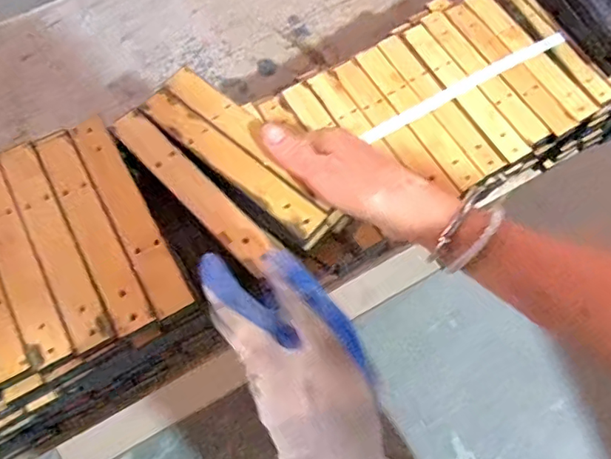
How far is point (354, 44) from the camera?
75.2cm

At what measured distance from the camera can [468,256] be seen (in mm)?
353

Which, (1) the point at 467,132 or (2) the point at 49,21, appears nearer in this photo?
(1) the point at 467,132

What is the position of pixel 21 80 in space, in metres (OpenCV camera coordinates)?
(-0.406, -0.213, 0.758)

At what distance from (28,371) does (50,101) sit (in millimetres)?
489

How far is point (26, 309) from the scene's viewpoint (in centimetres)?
37.8

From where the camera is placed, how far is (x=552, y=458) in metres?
1.281

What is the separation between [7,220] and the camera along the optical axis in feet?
1.328

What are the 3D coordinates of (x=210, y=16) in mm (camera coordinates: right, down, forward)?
(-140, -314, 785)

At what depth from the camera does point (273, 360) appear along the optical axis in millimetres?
318

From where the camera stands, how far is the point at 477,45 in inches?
22.01

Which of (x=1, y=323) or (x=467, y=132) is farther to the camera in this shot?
(x=467, y=132)

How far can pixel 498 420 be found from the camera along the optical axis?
4.404 feet

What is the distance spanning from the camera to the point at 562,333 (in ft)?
1.140

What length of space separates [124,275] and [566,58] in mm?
482

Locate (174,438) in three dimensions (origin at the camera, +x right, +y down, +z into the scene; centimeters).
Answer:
(-33.1, 52.7, 134.0)

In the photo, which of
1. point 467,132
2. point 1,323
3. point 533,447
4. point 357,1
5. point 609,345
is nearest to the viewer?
point 609,345

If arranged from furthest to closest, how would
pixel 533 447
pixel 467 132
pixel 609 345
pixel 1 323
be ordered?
pixel 533 447, pixel 467 132, pixel 1 323, pixel 609 345

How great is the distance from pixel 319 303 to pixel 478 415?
1.213 meters

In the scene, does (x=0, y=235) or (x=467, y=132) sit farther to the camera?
(x=467, y=132)

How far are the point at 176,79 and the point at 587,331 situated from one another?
1.210ft

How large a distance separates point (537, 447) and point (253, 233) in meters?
1.205

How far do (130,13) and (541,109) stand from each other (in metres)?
0.594
